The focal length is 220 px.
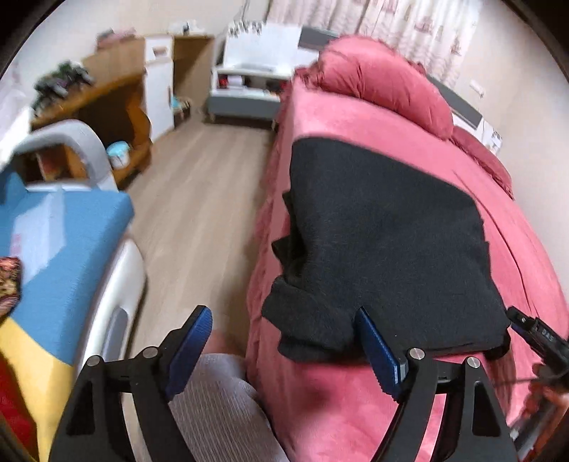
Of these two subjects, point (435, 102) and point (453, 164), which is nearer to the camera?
point (453, 164)

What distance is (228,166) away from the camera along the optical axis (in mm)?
1148

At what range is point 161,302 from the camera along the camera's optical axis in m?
0.625

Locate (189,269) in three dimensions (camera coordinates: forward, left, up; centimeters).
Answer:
(72.3, 32.4, -8.4)

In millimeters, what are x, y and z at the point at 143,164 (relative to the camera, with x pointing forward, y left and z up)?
(992, 779, 459)

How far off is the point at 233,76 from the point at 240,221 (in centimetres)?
129.2

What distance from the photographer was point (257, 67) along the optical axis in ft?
4.362

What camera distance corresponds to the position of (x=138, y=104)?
2.538 feet

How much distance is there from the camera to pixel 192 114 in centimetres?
161.2

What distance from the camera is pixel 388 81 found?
2.542 feet

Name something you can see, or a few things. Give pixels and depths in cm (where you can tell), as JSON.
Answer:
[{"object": "blue-covered cot", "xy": [89, 248]}, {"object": "pink bed", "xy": [355, 401]}, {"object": "pink pillow", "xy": [384, 82], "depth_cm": 77.8}, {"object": "wooden desk", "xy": [106, 106]}, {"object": "white cabinet", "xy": [256, 67], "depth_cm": 131.3}, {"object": "black knitted garment", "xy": [384, 234]}]

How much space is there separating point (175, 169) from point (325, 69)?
0.951m

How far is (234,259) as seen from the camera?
0.781 m

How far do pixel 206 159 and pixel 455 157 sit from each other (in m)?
1.324

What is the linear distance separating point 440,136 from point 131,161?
5.547ft

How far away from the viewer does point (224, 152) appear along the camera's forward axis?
4.060ft

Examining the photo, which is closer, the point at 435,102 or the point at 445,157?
the point at 445,157

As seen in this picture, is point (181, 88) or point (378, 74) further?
point (181, 88)
